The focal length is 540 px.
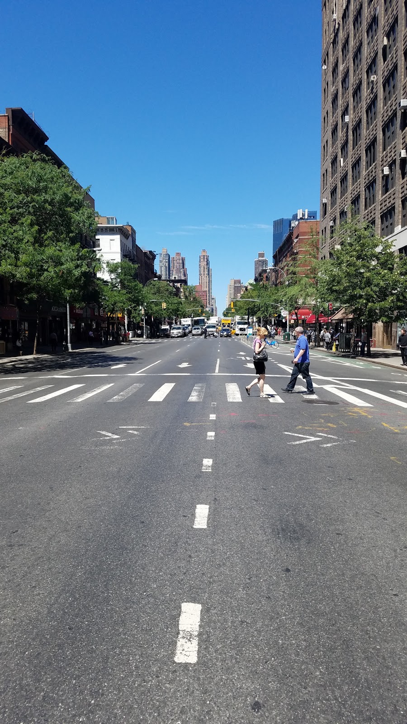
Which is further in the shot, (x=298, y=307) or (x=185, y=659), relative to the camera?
(x=298, y=307)

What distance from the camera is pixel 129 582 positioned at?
408 centimetres

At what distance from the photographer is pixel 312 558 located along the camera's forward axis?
4492 millimetres

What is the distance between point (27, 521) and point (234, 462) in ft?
10.4

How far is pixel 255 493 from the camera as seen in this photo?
6.27m

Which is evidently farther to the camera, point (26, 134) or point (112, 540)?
point (26, 134)

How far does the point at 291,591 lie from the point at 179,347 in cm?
4729

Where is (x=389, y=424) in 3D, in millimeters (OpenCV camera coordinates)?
(3763, 1266, 10867)

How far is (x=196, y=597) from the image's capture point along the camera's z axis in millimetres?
3844

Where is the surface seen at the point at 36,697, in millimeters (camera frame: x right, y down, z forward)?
(-893, 1794, 2871)

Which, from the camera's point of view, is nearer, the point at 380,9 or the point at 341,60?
the point at 380,9

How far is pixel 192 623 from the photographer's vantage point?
351cm

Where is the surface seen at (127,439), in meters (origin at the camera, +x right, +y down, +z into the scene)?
(-1.32, 1.36, 9.40)

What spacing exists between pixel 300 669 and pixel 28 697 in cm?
150

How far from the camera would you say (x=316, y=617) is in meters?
3.58

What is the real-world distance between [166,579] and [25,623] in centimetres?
106

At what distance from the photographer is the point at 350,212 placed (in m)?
41.0

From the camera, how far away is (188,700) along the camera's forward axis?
2838mm

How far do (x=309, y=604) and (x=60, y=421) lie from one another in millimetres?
8573

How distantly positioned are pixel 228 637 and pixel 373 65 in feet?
169

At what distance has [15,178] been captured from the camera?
1187 inches

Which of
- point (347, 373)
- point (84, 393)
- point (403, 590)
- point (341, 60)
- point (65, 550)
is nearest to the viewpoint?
point (403, 590)

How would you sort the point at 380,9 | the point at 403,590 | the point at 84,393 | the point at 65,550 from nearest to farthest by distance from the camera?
the point at 403,590 → the point at 65,550 → the point at 84,393 → the point at 380,9
